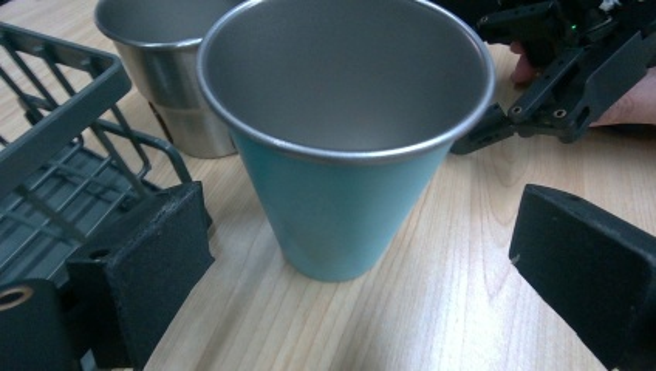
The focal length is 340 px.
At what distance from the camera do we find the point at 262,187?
0.345ft

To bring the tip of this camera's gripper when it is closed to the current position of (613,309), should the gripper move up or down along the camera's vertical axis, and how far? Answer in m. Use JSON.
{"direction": "down", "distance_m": 0.017}

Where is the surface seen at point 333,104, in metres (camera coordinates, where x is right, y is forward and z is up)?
(0.002, 0.145, 0.035)

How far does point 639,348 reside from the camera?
0.205 feet

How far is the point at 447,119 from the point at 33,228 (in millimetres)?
181

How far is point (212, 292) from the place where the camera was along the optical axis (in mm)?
167

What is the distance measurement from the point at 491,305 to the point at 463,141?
0.315ft

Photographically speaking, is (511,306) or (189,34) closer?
(511,306)

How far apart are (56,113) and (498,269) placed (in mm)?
198

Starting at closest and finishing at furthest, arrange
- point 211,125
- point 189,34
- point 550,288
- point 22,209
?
point 550,288 → point 22,209 → point 211,125 → point 189,34

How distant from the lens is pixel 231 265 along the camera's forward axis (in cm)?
17.6

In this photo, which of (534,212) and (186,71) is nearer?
(534,212)

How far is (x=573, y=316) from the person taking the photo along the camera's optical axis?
2.94 inches

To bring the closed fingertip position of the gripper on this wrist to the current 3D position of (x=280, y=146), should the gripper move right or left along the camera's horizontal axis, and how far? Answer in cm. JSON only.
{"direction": "left", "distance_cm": 2.0}

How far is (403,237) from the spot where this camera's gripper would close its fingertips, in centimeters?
8.5

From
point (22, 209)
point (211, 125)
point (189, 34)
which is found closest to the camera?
point (22, 209)

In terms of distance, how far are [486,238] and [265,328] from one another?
128mm

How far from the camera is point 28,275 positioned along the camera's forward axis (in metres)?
0.140

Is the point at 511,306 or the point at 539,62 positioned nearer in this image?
the point at 511,306

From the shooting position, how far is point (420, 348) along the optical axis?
15.5cm

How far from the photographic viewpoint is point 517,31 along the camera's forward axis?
0.212m

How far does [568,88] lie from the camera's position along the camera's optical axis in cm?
17.0

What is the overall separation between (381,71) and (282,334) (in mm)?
125

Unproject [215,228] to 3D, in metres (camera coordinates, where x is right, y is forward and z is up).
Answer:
(-0.063, 0.189, -0.024)

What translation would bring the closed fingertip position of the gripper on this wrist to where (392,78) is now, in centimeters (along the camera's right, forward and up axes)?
(1.5, 1.7, 4.9)

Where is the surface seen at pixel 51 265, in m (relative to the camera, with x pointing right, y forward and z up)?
(-0.119, 0.143, -0.034)

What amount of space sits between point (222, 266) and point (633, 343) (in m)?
0.160
